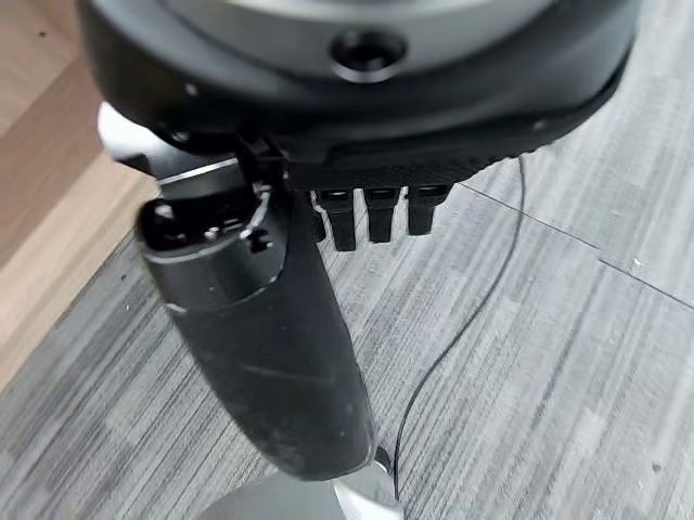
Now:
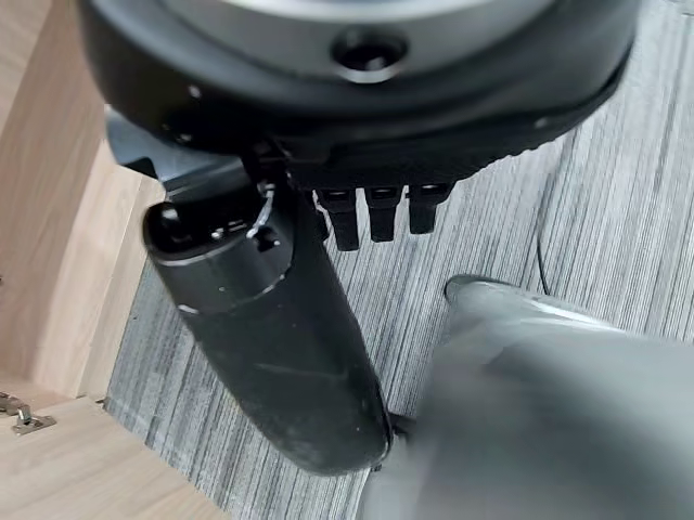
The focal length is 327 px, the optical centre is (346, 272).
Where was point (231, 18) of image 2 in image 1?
on the gripper
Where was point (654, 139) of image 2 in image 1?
[539, 380]
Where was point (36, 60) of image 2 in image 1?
[17, 117]
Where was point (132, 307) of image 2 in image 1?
[9, 380]
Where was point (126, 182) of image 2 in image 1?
[46, 264]
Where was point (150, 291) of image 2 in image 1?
[32, 369]
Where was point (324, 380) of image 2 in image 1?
on the gripper
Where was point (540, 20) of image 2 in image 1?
on the gripper
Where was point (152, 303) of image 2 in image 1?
[29, 383]
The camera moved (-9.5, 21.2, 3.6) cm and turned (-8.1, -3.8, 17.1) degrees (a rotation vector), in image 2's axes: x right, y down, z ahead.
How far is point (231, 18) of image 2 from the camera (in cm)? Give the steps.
Match in image 1: it moves with the camera, so can't triangulate
Estimated depth ≈ 4.1 cm
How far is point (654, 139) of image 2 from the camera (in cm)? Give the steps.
Match in image 1: (539, 380)
Lens distortion: small
Without the rotation = (539, 380) rotated by (8.1, 3.8, -17.1) degrees = (581, 270)
Parallax in y = 270 - 139 = 131 px
Pixels from centre = 270 - 272 = -2 px
Depth = (focal length * move down - pixels from centre * move ahead) / parallax = (327 * 21.2 - (-2) * 3.6) / 131 = (6932.4 - (-7.2)) / 131 = 6939.6 / 131 = 53.0 cm
